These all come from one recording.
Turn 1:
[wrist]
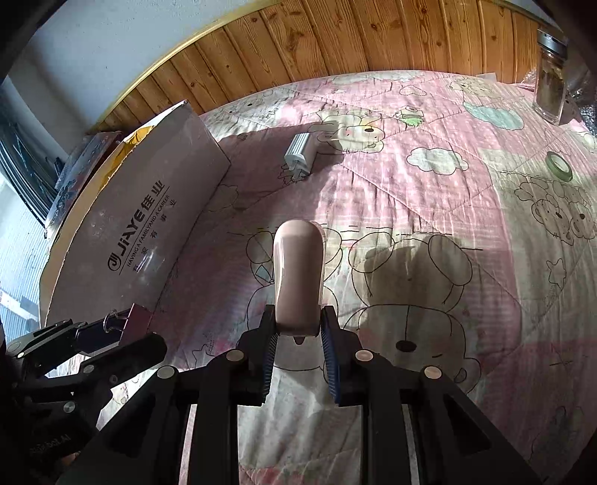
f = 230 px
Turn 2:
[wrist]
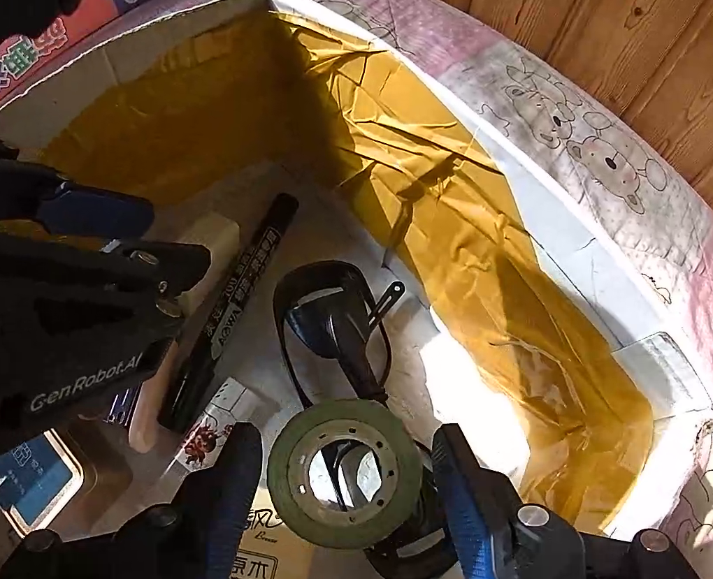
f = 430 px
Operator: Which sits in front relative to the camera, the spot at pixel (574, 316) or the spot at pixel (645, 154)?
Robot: the spot at pixel (574, 316)
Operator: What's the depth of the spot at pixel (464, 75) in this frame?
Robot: approximately 0.327 meters
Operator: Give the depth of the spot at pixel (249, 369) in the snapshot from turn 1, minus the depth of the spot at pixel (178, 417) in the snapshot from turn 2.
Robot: -0.108 meters
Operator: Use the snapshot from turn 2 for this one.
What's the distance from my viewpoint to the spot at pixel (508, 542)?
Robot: approximately 0.070 meters
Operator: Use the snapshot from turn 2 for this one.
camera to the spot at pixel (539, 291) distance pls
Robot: approximately 0.147 meters
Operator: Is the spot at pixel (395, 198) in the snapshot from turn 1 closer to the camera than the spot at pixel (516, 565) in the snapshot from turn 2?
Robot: no
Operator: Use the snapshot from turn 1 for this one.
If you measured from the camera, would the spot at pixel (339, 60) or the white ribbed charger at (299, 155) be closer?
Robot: the white ribbed charger at (299, 155)
